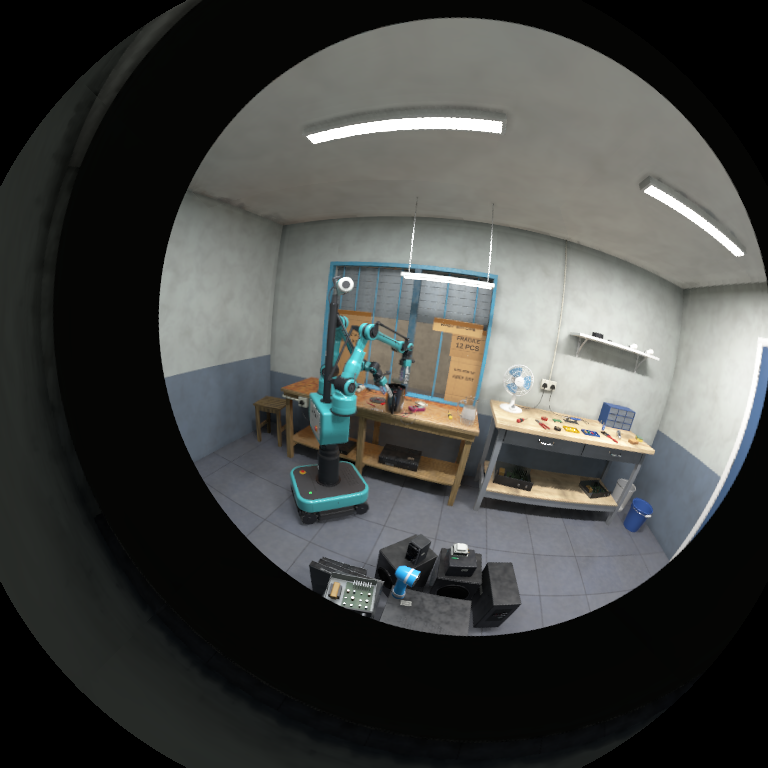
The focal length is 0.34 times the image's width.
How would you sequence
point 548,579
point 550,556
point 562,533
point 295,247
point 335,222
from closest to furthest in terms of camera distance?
1. point 548,579
2. point 550,556
3. point 562,533
4. point 335,222
5. point 295,247

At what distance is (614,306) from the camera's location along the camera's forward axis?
1.706 m

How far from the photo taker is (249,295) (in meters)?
2.410

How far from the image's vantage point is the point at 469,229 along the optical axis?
2.009m

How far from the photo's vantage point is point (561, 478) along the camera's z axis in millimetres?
2053

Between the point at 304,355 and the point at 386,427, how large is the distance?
1.206 metres

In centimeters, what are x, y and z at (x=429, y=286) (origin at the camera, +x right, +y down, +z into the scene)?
(42.5, -91.1, 229.0)

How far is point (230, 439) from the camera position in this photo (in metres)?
2.507

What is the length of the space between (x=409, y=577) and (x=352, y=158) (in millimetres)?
2239

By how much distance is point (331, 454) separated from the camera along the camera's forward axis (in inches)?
69.04

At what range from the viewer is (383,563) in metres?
1.156

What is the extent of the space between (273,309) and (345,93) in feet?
8.296

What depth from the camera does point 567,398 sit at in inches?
80.81

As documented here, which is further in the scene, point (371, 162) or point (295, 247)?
point (295, 247)

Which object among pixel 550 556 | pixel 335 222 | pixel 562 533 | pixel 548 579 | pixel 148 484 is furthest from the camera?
pixel 335 222

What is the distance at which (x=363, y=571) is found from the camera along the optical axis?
1154mm

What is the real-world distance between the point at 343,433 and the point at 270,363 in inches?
74.29

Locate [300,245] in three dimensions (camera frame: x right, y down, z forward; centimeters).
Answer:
(-94.0, -156.0, 254.2)

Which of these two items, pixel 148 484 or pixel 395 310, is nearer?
pixel 148 484

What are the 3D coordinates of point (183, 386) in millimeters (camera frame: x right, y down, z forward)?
(-1783, 22, 1836)

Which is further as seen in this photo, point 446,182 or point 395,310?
point 395,310

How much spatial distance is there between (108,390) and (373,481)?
2460 mm

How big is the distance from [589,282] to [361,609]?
288.9cm
